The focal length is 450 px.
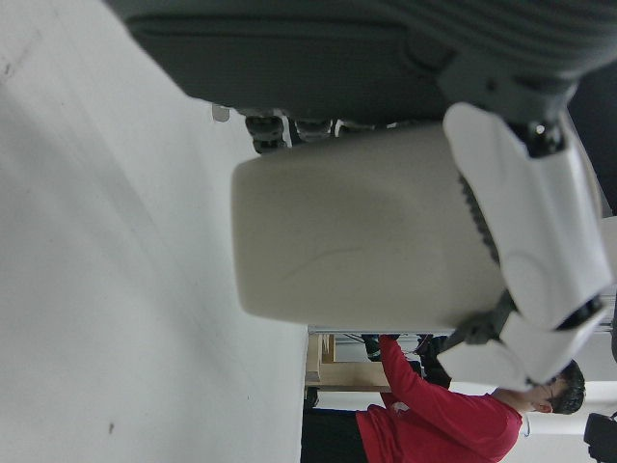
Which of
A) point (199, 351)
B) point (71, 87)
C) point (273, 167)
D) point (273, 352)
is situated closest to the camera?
point (273, 167)

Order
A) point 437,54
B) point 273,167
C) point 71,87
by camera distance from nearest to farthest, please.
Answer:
1. point 437,54
2. point 273,167
3. point 71,87

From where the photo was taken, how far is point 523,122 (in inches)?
2.92

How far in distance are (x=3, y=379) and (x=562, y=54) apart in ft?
0.892

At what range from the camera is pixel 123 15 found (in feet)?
0.248

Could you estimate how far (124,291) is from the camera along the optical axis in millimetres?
342

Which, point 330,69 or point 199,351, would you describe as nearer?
point 330,69

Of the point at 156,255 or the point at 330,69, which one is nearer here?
the point at 330,69

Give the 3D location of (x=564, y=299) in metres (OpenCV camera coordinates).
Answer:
(0.048, 0.013, 0.083)

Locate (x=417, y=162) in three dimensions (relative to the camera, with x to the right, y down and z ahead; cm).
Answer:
(2.7, -1.7, 11.3)

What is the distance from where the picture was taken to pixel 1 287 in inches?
8.91

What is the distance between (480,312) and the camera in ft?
0.373

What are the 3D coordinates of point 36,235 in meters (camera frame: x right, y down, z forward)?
(-0.155, 0.004, 0.252)

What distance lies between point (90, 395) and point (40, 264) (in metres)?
0.100

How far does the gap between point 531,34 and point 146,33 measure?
0.061m

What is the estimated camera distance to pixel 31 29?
0.251m

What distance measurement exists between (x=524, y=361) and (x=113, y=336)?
300 mm

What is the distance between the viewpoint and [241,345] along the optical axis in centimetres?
65.5

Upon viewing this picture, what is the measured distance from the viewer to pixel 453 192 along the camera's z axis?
0.111 metres

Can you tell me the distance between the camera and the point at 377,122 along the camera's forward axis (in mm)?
100

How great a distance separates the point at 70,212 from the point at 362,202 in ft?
0.765

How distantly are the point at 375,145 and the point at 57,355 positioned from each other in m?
0.244

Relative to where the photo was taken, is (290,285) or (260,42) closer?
(260,42)
